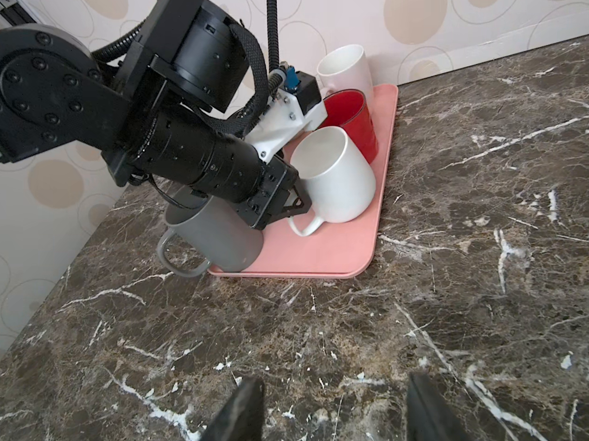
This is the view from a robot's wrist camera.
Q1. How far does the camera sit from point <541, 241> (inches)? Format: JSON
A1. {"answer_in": 11.2}

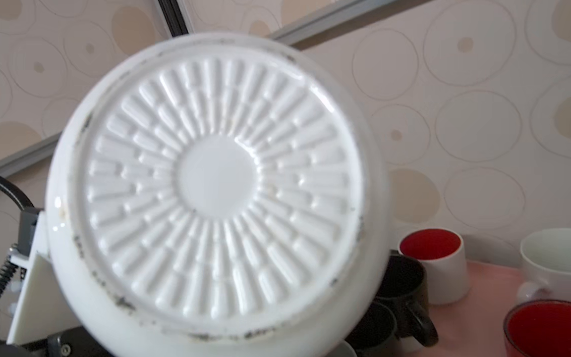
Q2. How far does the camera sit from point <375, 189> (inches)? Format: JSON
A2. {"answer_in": 3.3}

